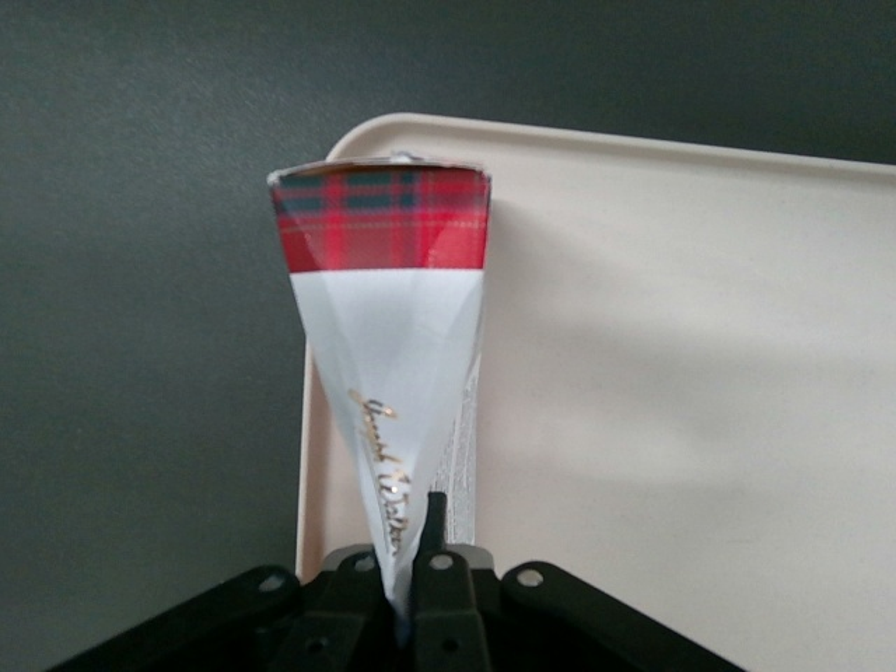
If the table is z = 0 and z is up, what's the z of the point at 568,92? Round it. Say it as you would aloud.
zero inches

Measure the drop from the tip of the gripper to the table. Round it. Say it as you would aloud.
three inches

